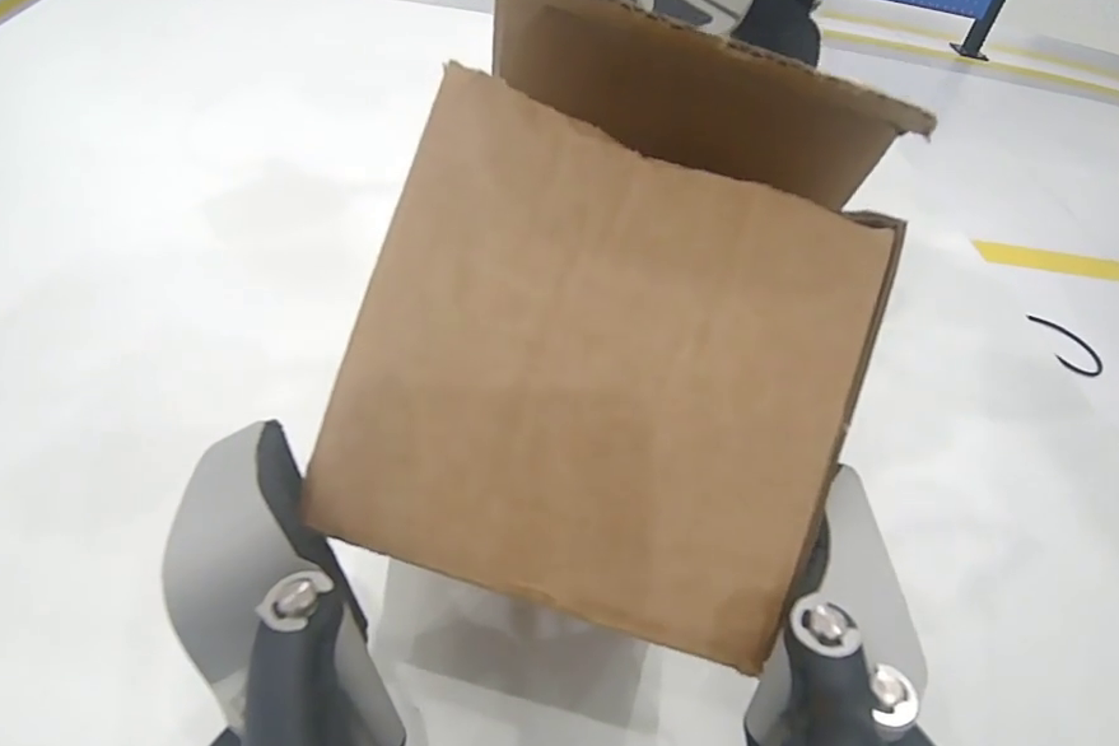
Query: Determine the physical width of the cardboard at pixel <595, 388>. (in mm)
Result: Approximately 83 millimeters.
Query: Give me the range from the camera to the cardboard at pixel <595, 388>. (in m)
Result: I'd say 0.100 meters.
